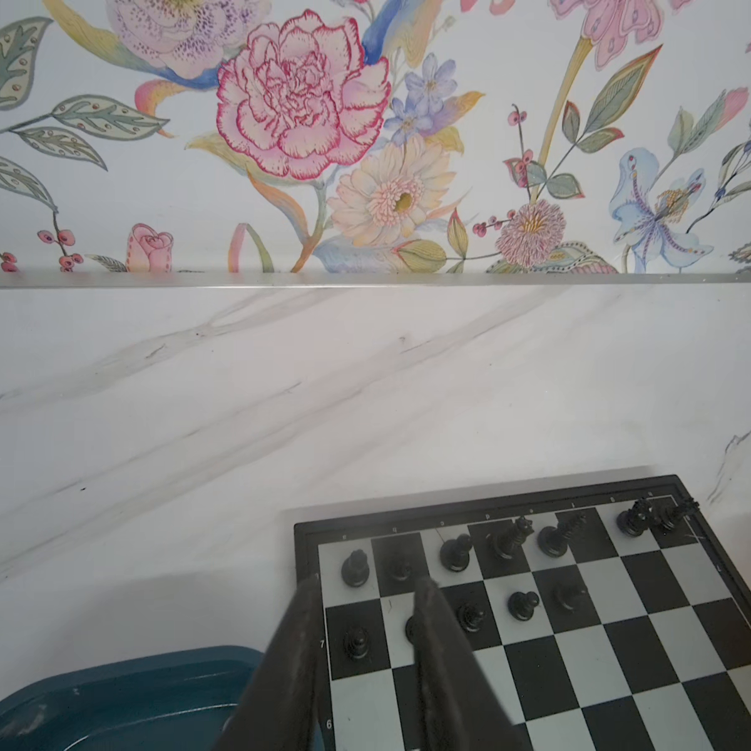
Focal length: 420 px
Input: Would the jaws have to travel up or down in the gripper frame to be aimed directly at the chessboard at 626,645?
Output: down
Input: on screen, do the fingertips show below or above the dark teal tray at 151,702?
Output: above
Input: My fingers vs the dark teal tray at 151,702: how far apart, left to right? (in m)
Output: left 0.116 m
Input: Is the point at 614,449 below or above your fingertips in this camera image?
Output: above
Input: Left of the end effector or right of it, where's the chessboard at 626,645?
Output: right
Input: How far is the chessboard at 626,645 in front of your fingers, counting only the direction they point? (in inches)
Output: approximately 4.0 in
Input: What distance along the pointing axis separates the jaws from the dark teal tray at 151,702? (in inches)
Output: approximately 2.7 in
